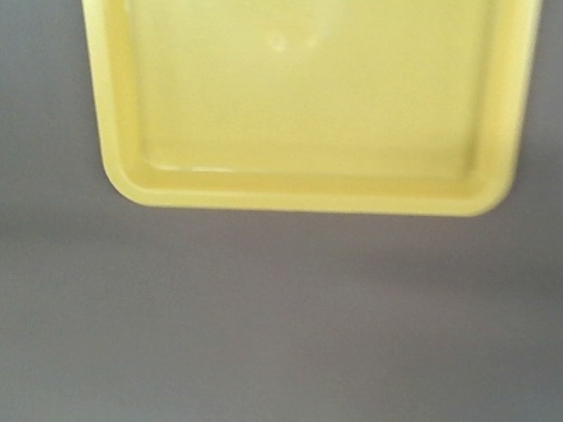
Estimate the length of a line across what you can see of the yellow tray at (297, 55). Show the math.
Physical span ≈ 33.9 cm
Edges: (90, 58), (531, 58)
Span in the image = 531 − 90 = 441 px
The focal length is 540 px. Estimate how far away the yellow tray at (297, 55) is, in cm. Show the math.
Distance from the camera = focal length × physical span / span in the image = 540 × 33.9 / 441 = 41.5 cm
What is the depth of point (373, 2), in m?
0.42
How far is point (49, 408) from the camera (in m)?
0.56
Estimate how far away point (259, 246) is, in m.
0.50
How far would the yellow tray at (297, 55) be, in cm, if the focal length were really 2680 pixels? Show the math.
Distance from the camera = focal length × physical span / span in the image = 2680 × 33.9 / 441 = 206.0 cm
